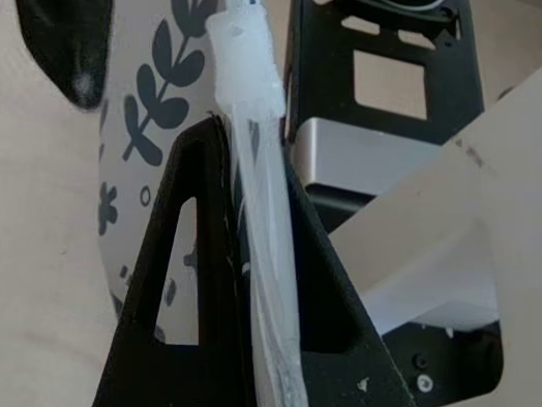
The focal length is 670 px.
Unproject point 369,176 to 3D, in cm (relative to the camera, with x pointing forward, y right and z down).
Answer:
(46.4, 6.3, -1.9)

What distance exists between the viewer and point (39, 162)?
0.264 meters

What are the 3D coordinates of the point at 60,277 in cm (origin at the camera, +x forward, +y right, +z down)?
(24.9, -8.1, 2.8)

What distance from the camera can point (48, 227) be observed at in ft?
0.836

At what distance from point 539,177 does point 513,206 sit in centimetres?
1.4

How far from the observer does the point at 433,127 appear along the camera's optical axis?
517 millimetres

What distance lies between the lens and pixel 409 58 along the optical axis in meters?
0.544

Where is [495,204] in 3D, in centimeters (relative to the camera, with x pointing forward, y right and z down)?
(25.2, 7.8, 0.0)

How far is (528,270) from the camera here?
0.752 feet

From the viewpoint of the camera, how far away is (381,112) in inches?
19.79

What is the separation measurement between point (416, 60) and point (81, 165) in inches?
13.73

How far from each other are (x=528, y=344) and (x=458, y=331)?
257mm

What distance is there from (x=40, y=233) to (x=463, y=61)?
408 mm

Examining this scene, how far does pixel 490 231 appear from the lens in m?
0.251

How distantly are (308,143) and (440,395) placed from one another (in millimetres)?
180

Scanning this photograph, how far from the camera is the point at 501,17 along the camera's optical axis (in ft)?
5.697

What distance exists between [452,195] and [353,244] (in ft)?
0.290

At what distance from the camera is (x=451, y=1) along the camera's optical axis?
56.3 centimetres
